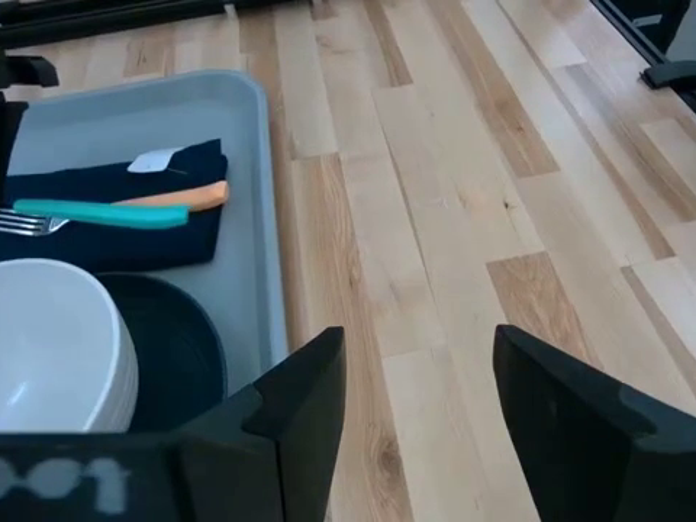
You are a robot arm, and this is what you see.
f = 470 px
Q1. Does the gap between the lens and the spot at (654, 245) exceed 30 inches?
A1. no

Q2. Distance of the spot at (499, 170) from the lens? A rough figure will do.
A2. 15 inches

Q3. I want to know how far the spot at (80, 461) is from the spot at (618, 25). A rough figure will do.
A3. 25 inches

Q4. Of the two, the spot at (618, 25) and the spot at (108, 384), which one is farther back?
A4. the spot at (618, 25)

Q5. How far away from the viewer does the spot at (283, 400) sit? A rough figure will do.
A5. 3 inches

